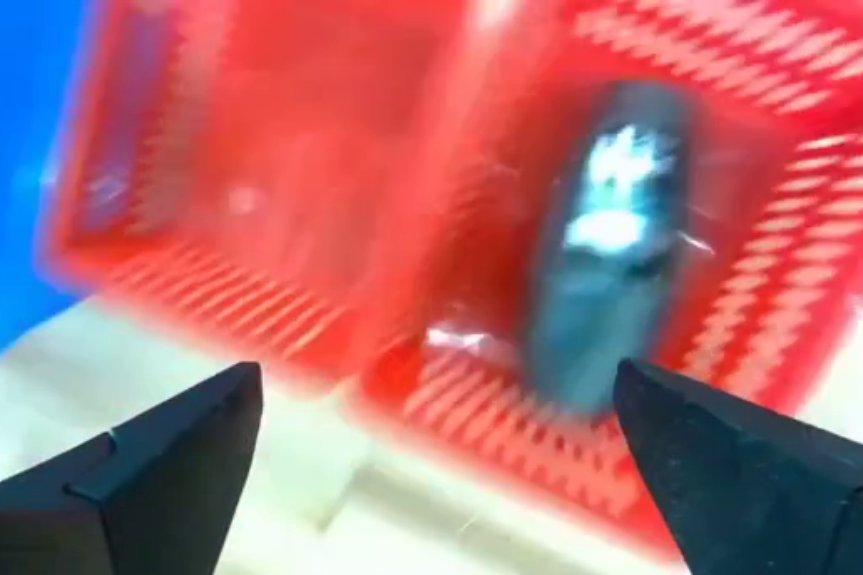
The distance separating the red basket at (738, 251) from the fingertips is one hundred thirty-five millimetres.
